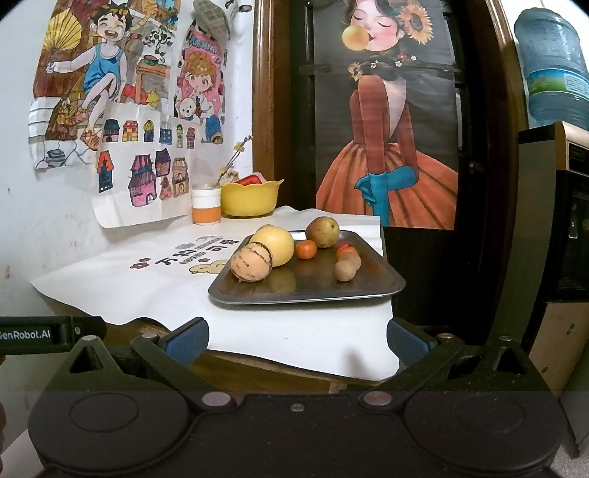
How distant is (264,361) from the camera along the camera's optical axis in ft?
0.62

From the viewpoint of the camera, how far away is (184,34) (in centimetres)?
53.1

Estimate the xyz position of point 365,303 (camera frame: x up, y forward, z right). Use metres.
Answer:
(-0.051, 0.272, 0.070)

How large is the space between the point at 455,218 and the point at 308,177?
2.156 feet

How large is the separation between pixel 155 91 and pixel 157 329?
22.72 inches

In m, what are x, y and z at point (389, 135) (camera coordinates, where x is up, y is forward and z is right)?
(0.476, 0.994, 0.374)

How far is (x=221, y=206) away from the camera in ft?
2.61

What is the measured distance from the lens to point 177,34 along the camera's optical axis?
0.51m

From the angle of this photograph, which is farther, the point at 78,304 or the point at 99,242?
the point at 99,242

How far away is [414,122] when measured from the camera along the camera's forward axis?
954mm

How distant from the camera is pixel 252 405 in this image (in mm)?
53

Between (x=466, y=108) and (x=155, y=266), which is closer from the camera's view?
(x=155, y=266)

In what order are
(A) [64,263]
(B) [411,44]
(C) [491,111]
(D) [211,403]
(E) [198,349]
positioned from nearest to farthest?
(D) [211,403], (E) [198,349], (A) [64,263], (C) [491,111], (B) [411,44]

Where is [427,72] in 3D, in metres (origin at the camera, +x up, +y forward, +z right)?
(0.762, 0.872, 0.551)

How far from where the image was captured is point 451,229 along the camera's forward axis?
41.14 inches

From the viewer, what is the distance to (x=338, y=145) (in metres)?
1.05

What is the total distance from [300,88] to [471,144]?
758 mm

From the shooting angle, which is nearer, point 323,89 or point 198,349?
point 198,349

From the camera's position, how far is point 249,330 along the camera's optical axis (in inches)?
8.97

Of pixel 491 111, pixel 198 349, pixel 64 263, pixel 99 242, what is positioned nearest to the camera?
pixel 198 349

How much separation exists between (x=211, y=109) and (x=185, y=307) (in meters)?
0.72

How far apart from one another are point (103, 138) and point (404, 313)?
1.29 metres

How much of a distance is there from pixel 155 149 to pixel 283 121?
581mm
